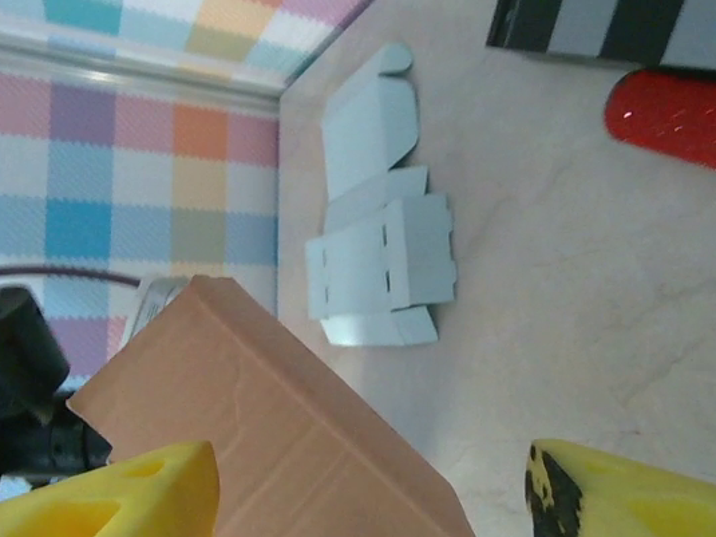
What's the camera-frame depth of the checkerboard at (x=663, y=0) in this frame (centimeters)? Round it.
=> 26 cm
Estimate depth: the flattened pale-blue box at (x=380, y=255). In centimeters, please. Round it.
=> 52 cm
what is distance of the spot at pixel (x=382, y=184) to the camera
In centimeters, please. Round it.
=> 53 cm
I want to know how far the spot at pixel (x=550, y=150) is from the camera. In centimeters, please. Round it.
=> 37 cm
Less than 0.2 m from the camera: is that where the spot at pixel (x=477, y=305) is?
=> Nope
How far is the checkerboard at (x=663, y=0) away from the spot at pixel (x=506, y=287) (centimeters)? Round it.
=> 21 cm
